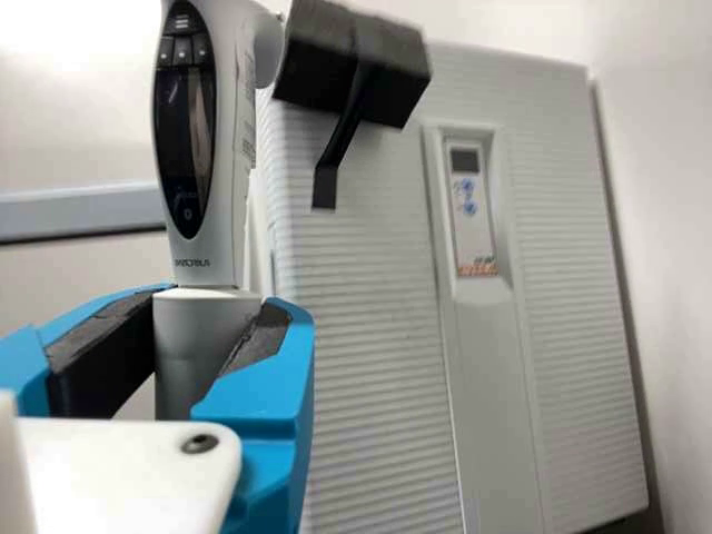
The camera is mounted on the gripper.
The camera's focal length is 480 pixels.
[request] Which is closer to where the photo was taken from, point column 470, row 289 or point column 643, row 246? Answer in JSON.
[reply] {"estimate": "point column 470, row 289"}
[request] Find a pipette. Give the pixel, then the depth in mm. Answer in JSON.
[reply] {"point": [203, 167], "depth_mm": 116}
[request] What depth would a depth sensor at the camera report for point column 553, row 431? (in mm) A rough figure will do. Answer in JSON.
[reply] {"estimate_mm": 423}
